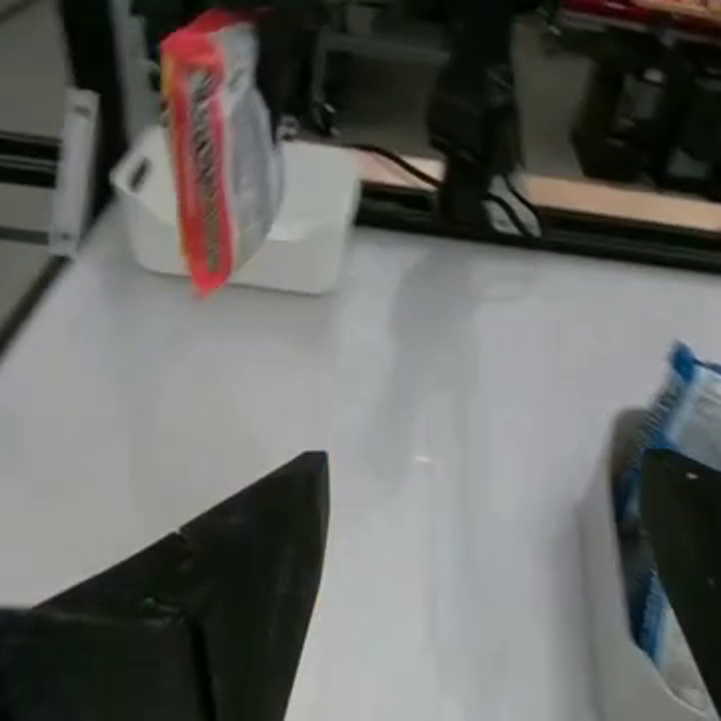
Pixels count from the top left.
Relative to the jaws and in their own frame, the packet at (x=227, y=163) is 106 millimeters to the left, 37 millimeters up and 236 millimeters forward.
